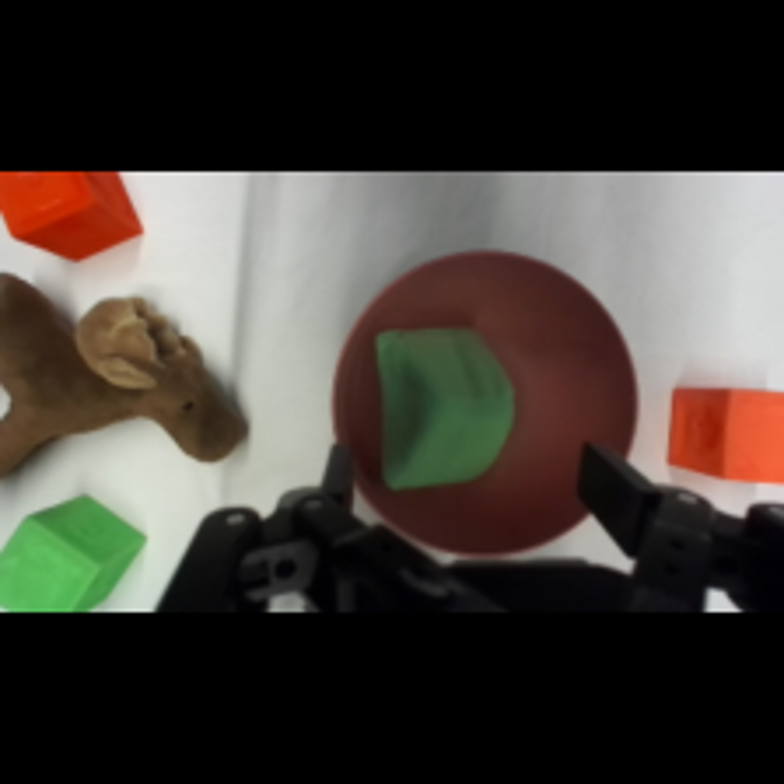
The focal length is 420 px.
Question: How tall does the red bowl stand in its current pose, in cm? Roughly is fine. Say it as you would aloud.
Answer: Six centimetres

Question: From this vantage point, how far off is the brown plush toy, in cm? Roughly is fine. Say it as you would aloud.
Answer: Twenty-five centimetres

